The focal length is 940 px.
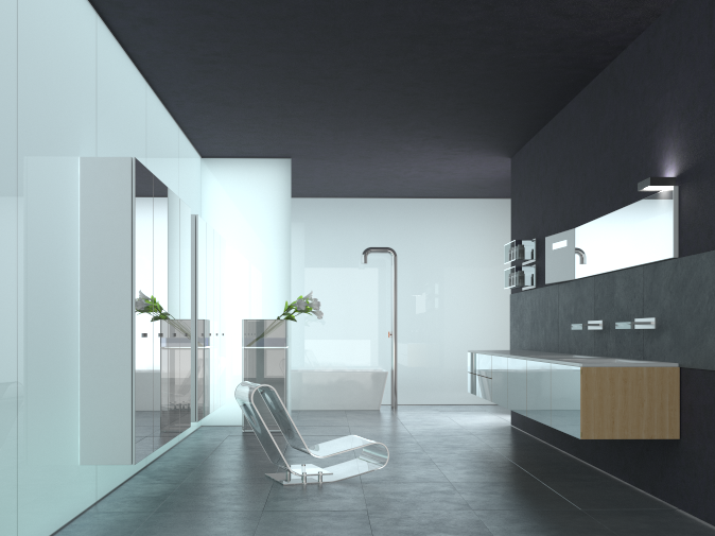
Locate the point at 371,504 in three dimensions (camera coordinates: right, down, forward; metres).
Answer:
(0.11, 1.80, 7.05)

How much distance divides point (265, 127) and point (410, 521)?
249 inches

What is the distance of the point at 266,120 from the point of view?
36.4 ft

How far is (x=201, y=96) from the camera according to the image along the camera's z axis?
9.98 m

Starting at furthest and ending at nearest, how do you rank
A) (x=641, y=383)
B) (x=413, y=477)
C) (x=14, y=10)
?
(x=413, y=477) > (x=641, y=383) > (x=14, y=10)

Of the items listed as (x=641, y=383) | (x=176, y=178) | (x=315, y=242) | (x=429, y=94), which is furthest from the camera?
(x=315, y=242)

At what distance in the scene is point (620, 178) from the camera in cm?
844

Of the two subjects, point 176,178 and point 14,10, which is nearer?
point 14,10

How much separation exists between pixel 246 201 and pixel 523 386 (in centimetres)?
585

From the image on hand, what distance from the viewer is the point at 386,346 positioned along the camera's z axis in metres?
17.1

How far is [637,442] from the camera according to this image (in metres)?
7.82

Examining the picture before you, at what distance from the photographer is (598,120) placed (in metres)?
9.15

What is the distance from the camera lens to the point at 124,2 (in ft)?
23.7

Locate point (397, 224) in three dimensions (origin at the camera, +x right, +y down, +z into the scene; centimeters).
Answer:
(73, -79, 1725)

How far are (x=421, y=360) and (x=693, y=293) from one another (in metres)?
10.6

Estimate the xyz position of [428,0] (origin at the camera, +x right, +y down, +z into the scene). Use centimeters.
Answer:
(53, -199, 718)

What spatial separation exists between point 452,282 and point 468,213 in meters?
1.29

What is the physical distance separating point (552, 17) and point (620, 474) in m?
3.95

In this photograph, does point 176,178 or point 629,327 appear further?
point 176,178

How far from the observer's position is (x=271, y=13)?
24.4ft

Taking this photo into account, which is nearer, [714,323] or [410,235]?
[714,323]

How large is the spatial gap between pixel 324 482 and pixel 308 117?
4.61 meters

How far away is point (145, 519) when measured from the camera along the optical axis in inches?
255
